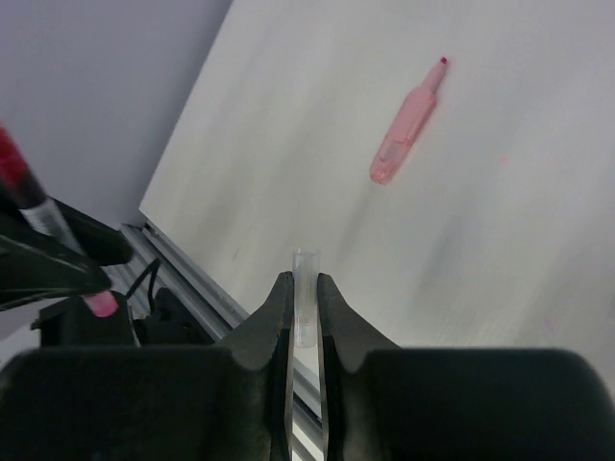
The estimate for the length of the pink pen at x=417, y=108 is 4.7 in.
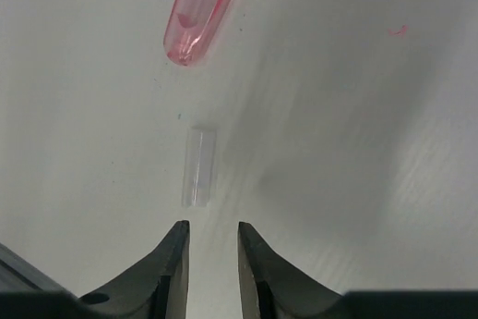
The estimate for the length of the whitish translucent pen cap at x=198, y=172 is 1.7 in.
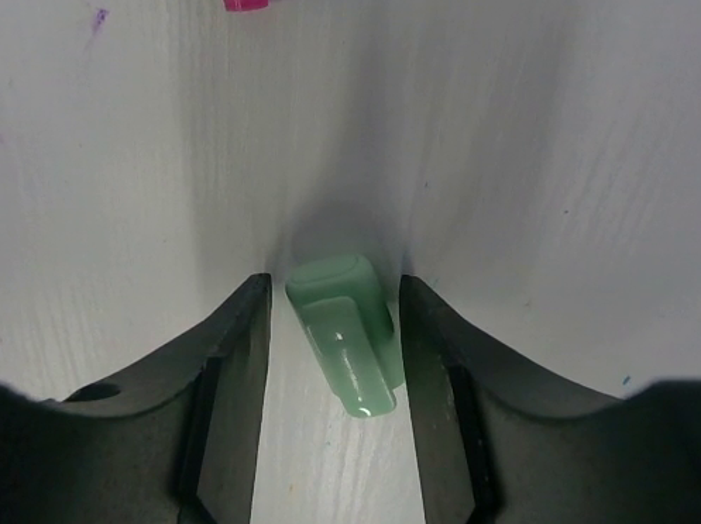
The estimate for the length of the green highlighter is 1.8 in.
